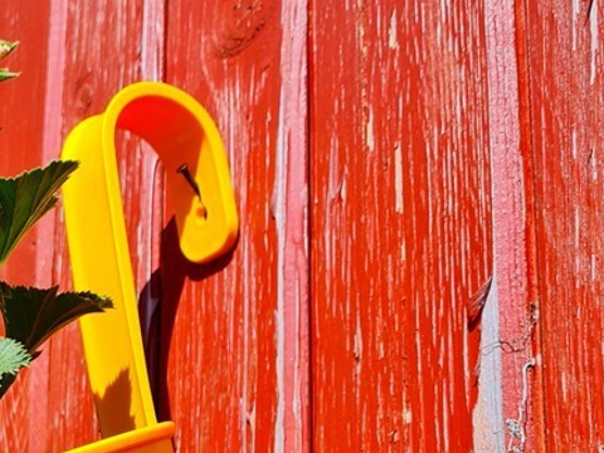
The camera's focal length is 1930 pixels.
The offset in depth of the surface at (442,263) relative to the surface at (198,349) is -4 inches.
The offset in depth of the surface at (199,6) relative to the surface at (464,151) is 5 inches.
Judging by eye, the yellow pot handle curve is 24 inches from the camera.
